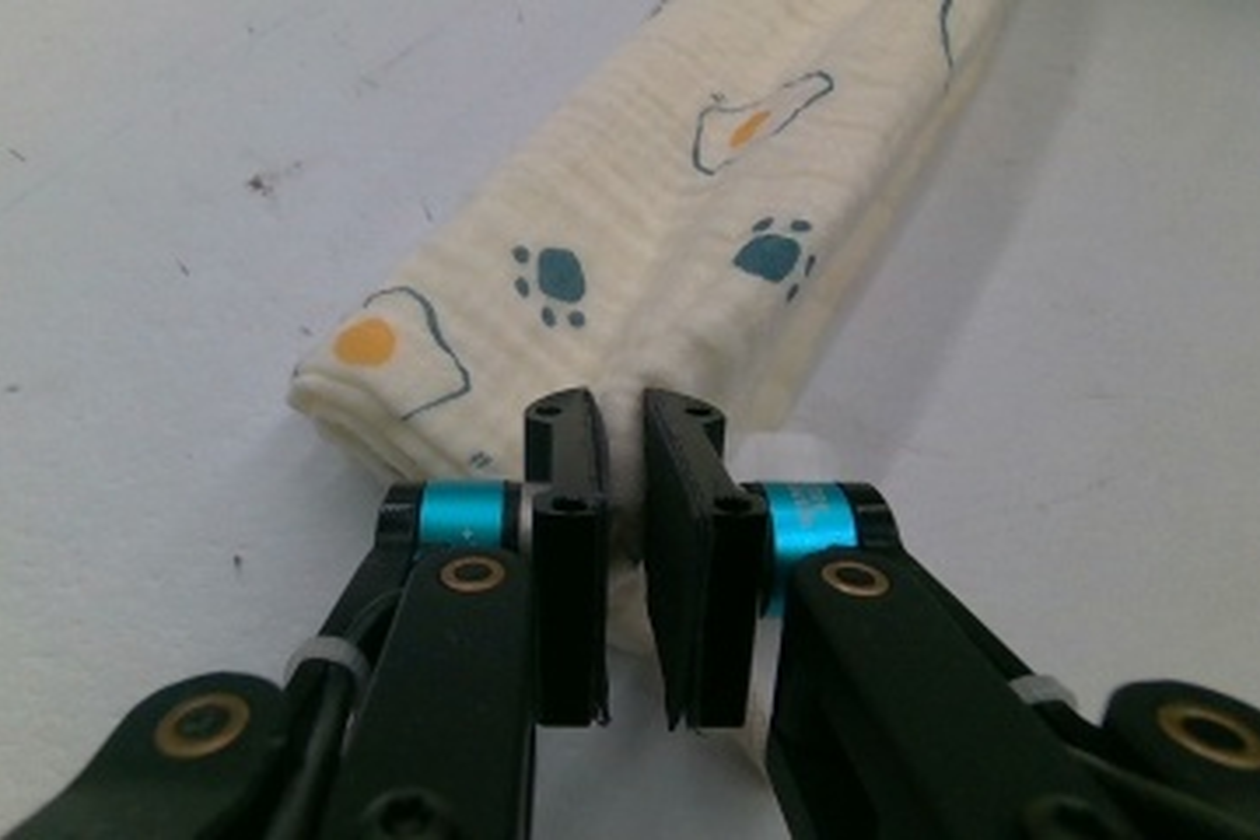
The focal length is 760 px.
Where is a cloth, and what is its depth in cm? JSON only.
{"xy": [677, 194], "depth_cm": 15.4}
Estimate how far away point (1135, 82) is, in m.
0.206
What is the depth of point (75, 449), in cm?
13.6
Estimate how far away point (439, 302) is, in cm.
11.8
